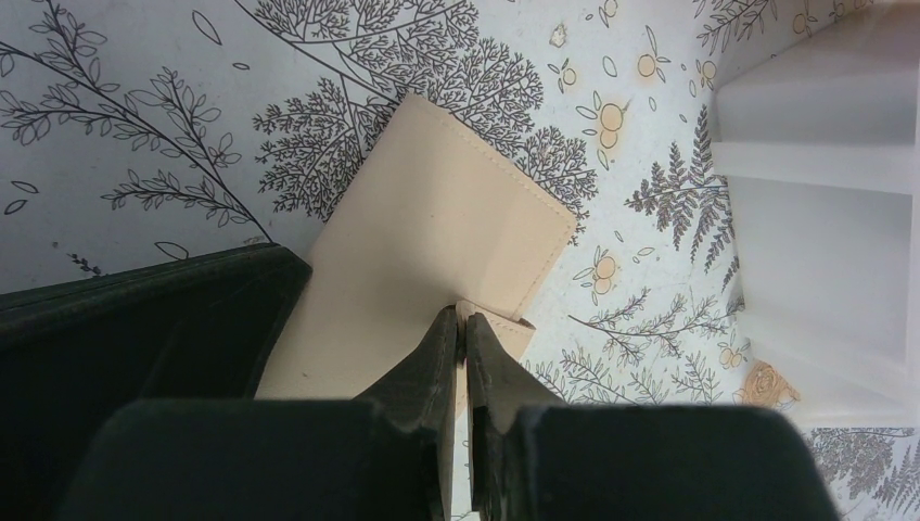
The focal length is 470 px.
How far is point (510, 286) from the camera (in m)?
0.162
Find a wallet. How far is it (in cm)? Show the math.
Pixel: (435, 217)
Edge pixels: (318, 238), (522, 323)
Span in pixels = sqrt((522 - 318)^2 + (323 - 238)^2) = 221 px
True span: about 7.6 cm
Distance from the camera = focal length * true span / span in pixels = 470 * 7.6 / 221 = 16.2 cm
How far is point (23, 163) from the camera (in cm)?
11.1
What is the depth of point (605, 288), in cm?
19.8
